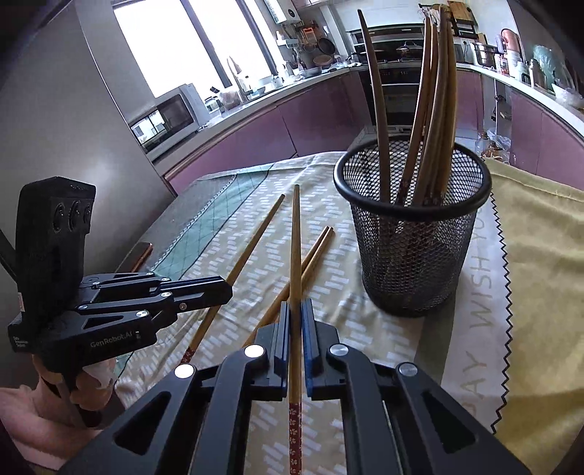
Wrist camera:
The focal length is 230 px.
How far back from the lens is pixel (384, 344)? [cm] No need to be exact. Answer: 14 cm
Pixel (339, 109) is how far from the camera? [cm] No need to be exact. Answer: 171 cm
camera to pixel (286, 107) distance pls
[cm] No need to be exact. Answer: 113 cm
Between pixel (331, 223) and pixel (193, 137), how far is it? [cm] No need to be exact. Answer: 81 cm
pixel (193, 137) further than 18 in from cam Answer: Yes
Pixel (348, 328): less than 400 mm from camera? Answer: Yes
